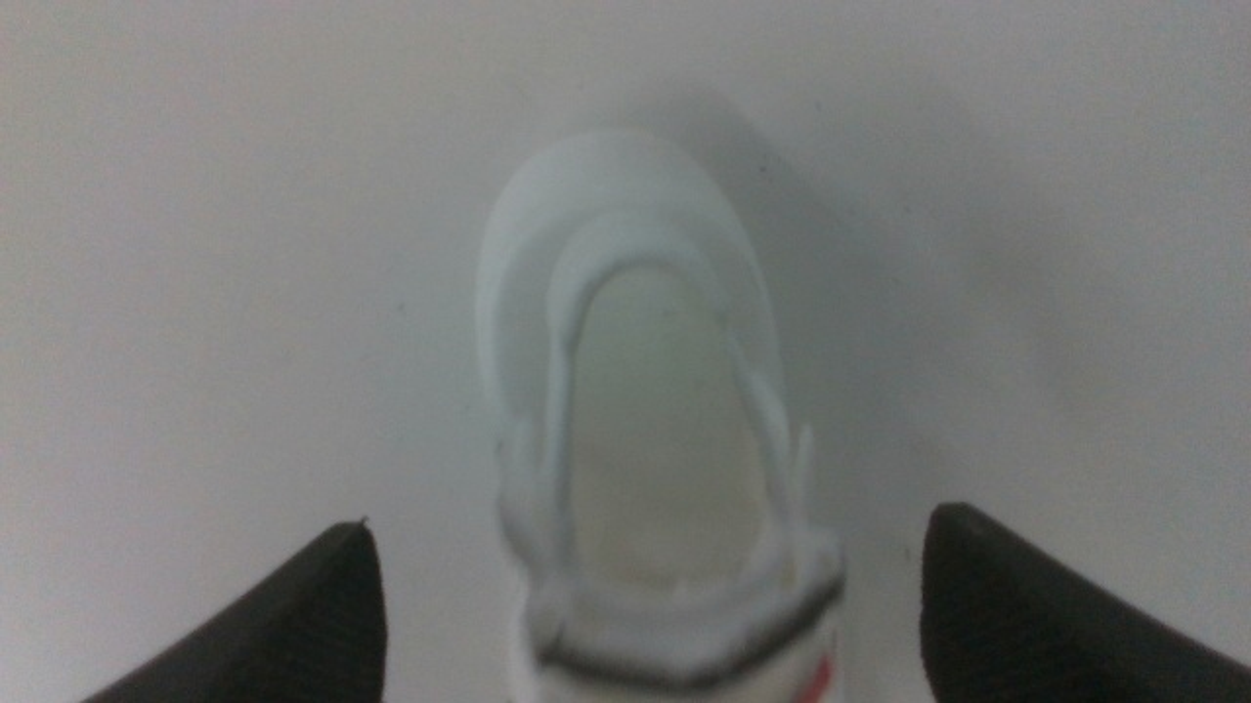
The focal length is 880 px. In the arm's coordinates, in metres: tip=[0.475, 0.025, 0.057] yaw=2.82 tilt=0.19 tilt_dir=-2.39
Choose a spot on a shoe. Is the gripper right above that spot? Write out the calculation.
Shoe: pixel (646, 430)
Going straight down, the gripper lands at: (628, 450)
Error right in the picture: about 0.003 m
Error up in the picture: about 0.004 m
Picture right, in the arm's axes = (cos(yaw), sin(yaw)) = (cos(2.82), sin(2.82)) = (-0.949, 0.316)
Picture up, in the arm's axes = (-sin(yaw), cos(yaw)) = (-0.316, -0.949)
Move = error right * picture right + error up * picture up = 0.003 * (-0.949, 0.316) + 0.004 * (-0.316, -0.949) = (-0.004, -0.003) m
Goal = tip + move = (0.475, 0.025) + (-0.004, -0.003) = (0.471, 0.022) m
Length of the move = sqrt((-0.004)^2 + (-0.003)^2) = 0.005 m
Lined up (within 0.02 m)? 0.005 < 0.02, so yes
